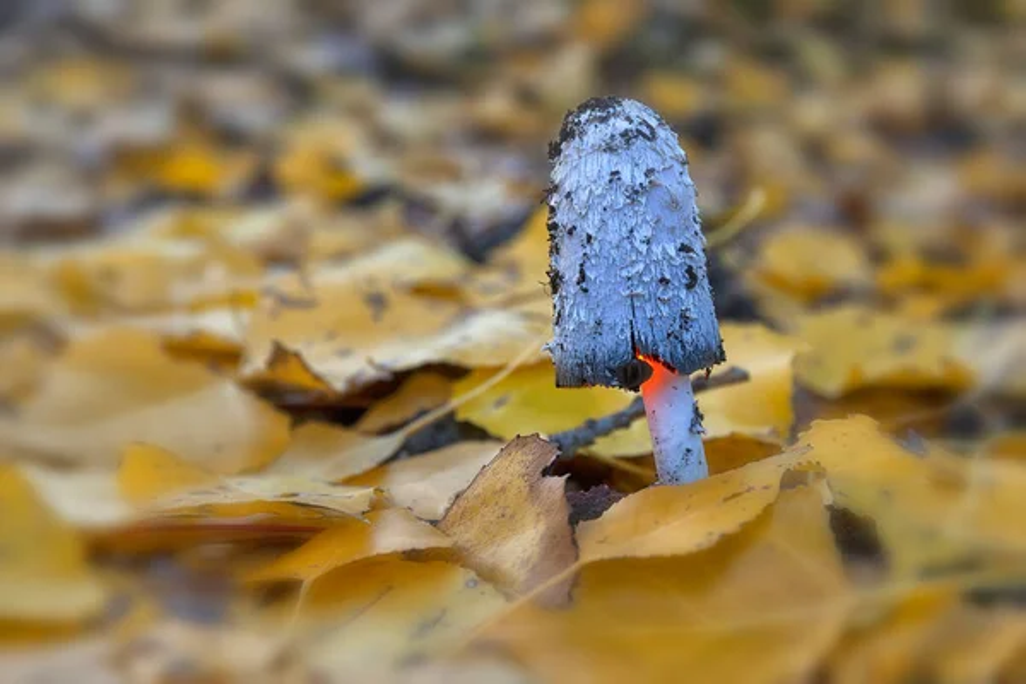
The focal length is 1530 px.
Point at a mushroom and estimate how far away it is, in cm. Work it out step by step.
Location: (630, 272)
Opposite edges: (599, 98), (671, 481)
Span in pixels = √((671 - 599)² + (481 - 98)²) = 390 px
True span ≈ 10.0 cm
Depth = focal length × true span / span in pixels = 1530 × 10.0 / 390 = 39.2 cm
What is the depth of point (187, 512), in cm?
42.3
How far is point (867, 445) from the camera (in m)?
0.385
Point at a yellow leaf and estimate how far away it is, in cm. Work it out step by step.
Location: (580, 406)
Opposite edges: (457, 412), (789, 385)
Span in pixels = √((789 - 457)² + (412 - 385)²) = 333 px
True span ≈ 10.7 cm
Depth = focal length × true span / span in pixels = 1530 × 10.7 / 333 = 49.2 cm
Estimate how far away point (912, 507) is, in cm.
36.5
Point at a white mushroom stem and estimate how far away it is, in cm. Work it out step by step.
Location: (674, 426)
Opposite edges: (660, 363), (684, 483)
Span in pixels = √((684 - 660)² + (483 - 363)²) = 122 px
True span ≈ 3.3 cm
Depth = focal length × true span / span in pixels = 1530 × 3.3 / 122 = 41.4 cm
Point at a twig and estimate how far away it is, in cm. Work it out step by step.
Location: (630, 414)
Opposite edges: (556, 445), (742, 370)
Span in pixels = √((742 - 556)² + (445 - 370)²) = 201 px
True span ≈ 6.2 cm
Depth = focal length × true span / span in pixels = 1530 × 6.2 / 201 = 47.2 cm
